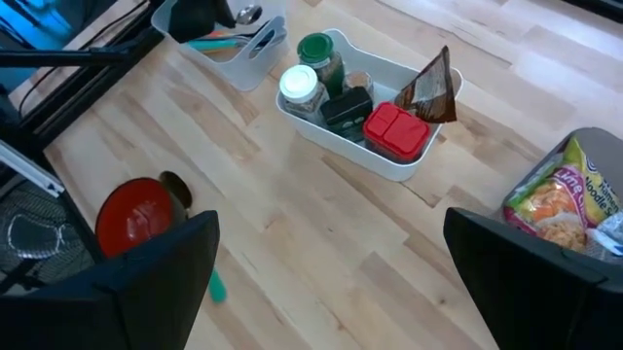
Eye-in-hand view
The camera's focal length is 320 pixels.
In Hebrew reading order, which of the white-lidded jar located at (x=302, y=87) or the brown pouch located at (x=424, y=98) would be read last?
the white-lidded jar

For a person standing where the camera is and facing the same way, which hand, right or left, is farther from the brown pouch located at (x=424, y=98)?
left

